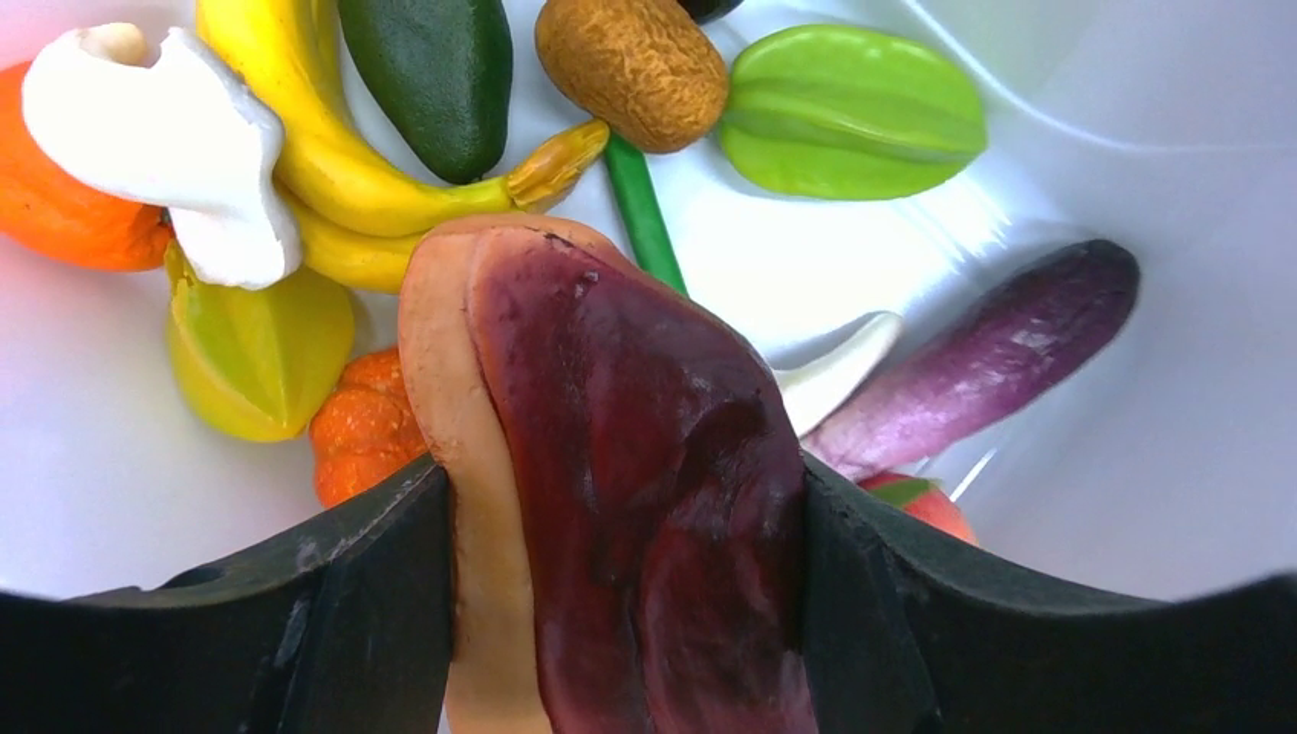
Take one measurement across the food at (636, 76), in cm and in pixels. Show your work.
Real size ≈ 5.7 cm
Opposite edges: (549, 76), (725, 76)
Size in pixels = 725 − 549 = 176 px
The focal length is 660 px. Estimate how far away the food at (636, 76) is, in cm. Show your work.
Depth = focal length × real size / size in pixels = 660 × 5.7 / 176 = 21.4 cm
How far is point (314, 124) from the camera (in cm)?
20.1
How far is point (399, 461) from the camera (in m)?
0.216
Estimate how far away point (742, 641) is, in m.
0.116
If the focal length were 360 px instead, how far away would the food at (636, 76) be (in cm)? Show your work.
Depth = focal length × real size / size in pixels = 360 × 5.7 / 176 = 11.7 cm
